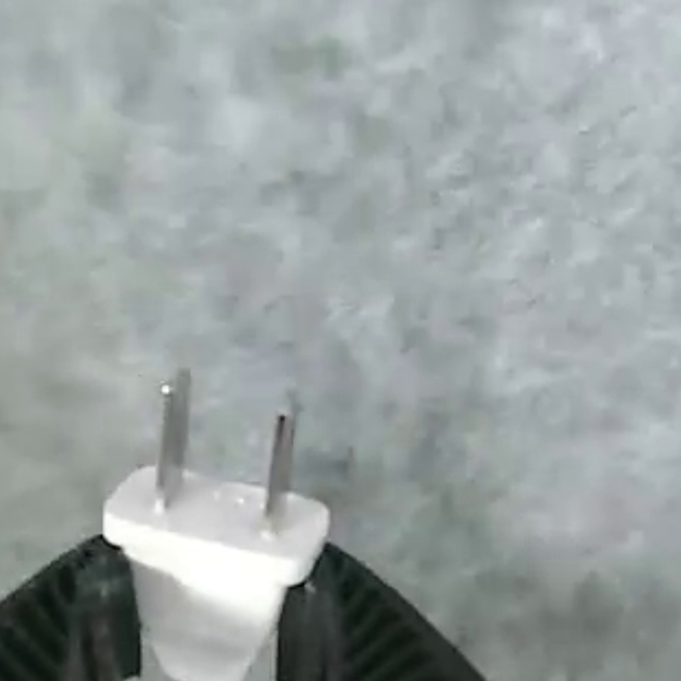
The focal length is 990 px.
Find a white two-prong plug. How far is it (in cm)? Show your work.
Location: (215, 548)
Edges: (103, 526), (281, 605)
Size in the image = √((281 − 103)² + (605 − 526)²) = 195 px
True size ≈ 2.5 cm
Distance from the camera = focal length × true size / size in the image = 990 × 2.5 / 195 = 12.7 cm
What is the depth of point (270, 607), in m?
0.125
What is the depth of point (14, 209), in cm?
13.5
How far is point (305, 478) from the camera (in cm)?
14.5
